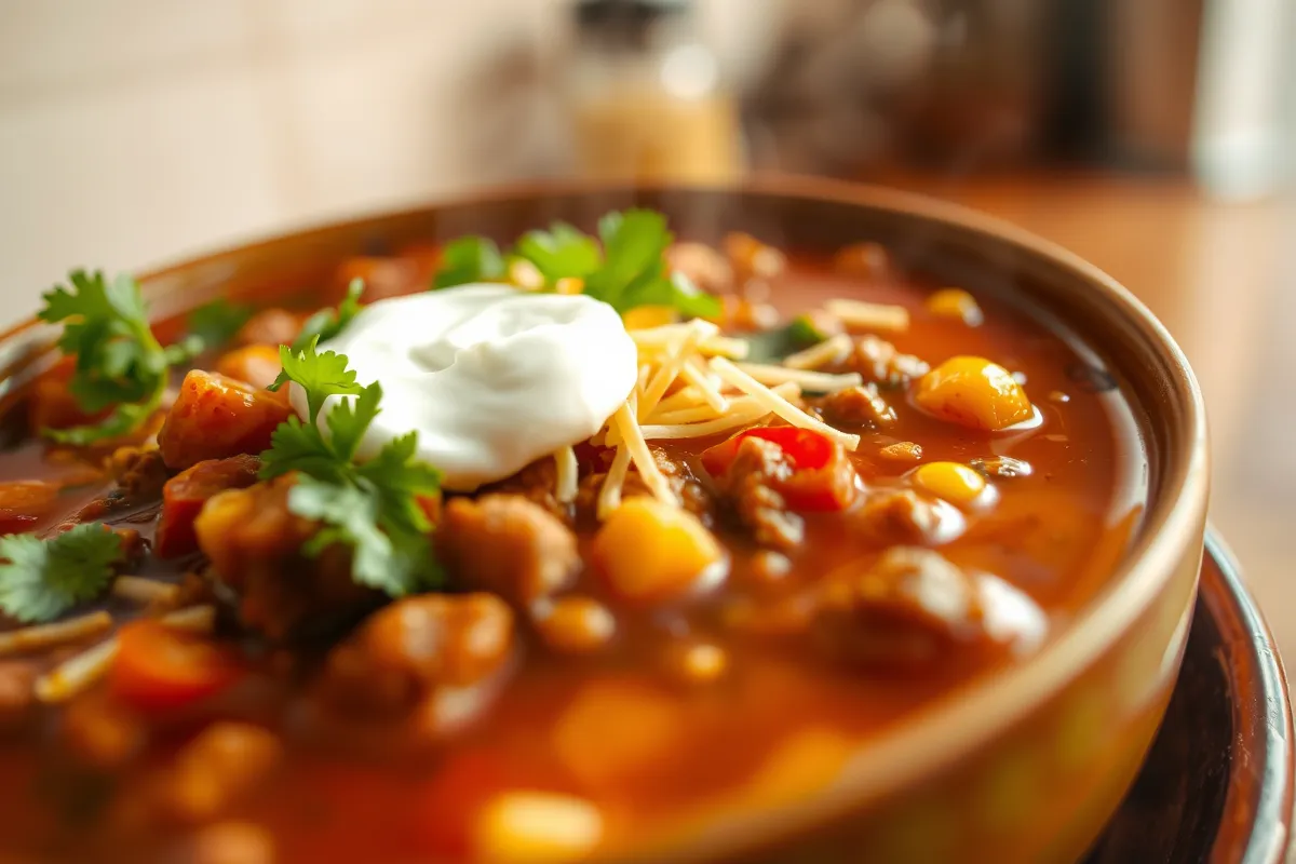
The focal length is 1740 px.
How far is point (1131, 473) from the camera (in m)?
0.200
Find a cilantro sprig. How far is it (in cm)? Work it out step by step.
Pixel: (592, 261)
Edges: (447, 248), (717, 298)
Span in the image = √((717 − 447)² + (298 − 248)²) = 275 px
Real span ≈ 3.8 cm
Depth = focal length × real span / span in the image = 1740 × 3.8 / 275 = 24.0 cm
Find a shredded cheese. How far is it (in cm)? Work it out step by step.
Pixel: (105, 655)
Edges: (37, 692), (215, 608)
Span in the image = √((215 − 37)² + (692 − 608)²) = 197 px
Real span ≈ 2.0 cm
Depth = focal length × real span / span in the image = 1740 × 2.0 / 197 = 17.7 cm
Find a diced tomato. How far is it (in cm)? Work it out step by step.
Pixel: (806, 461)
Edges: (707, 448), (854, 485)
Span in the image = √((854 − 707)² + (485 − 448)²) = 152 px
Real span ≈ 1.7 cm
Depth = focal length × real span / span in the image = 1740 × 1.7 / 152 = 19.5 cm
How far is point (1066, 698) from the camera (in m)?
0.159
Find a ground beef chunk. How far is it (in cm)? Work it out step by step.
Pixel: (422, 663)
Edges: (324, 700), (512, 630)
Span in the image = √((512 − 324)² + (700 − 630)²) = 201 px
Real span ≈ 2.0 cm
Depth = focal length × real span / span in the image = 1740 × 2.0 / 201 = 17.3 cm
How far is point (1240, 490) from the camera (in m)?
0.318
